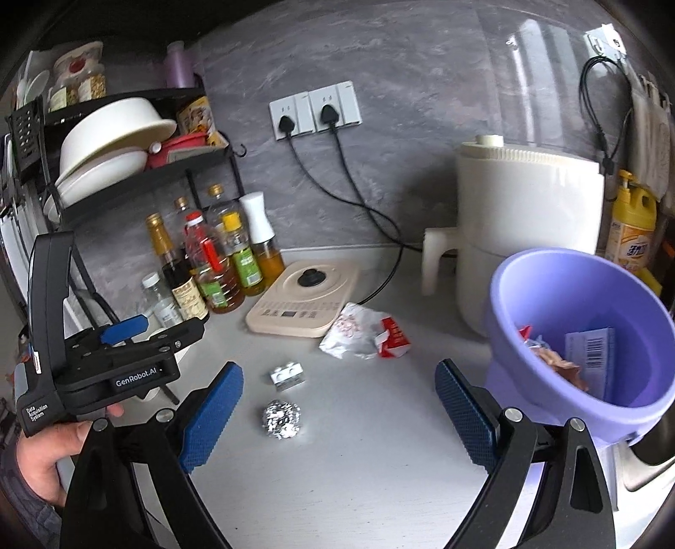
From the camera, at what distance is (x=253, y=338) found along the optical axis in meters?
0.424

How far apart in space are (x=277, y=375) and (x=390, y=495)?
203 millimetres

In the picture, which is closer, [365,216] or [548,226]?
[548,226]

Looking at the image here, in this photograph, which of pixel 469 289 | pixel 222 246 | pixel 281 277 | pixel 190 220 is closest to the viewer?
pixel 469 289

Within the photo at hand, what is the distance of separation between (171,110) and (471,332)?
0.758m

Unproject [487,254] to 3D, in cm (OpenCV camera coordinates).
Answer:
(17.3, -4.0, 26.2)

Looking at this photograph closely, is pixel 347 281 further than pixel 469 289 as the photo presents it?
Yes

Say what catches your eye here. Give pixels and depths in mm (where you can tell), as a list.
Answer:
- crumpled foil ball (282,418): 252 mm
- small silver foil pack (288,375): 324 mm
- white air fryer (523,224): 214 mm
- purple bucket (578,338)
- black shelf (156,181)
- yellow detergent bottle (633,228)

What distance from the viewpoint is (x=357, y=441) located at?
9.58 inches

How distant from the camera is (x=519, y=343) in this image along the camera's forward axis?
4.49 inches

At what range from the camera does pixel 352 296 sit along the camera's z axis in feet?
1.546

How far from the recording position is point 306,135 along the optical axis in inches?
17.22

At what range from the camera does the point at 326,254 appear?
56.8 cm

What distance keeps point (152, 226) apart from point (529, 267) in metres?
0.559

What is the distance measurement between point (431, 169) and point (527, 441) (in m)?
0.461

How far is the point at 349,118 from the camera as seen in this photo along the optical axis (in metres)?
0.390

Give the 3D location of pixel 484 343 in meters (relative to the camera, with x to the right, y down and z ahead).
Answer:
(0.207, 0.076, 0.317)

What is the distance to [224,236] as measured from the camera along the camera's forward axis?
0.484 metres
